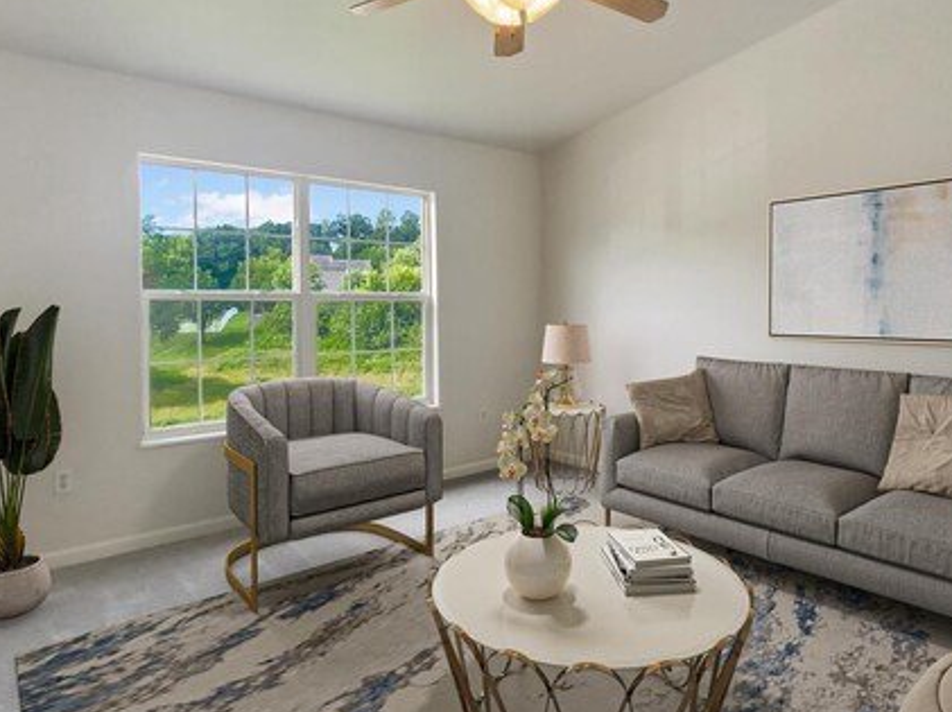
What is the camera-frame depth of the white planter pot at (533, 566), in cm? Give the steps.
Edges: (536, 537), (536, 602)
Real size across the view ≈ 18.5 cm
Size in the image = 602 − 537 = 65 px
Focal length ≈ 660 px
Distance from the camera = focal length × real size / size in the image = 660 × 18.5 / 65 = 187.8 cm
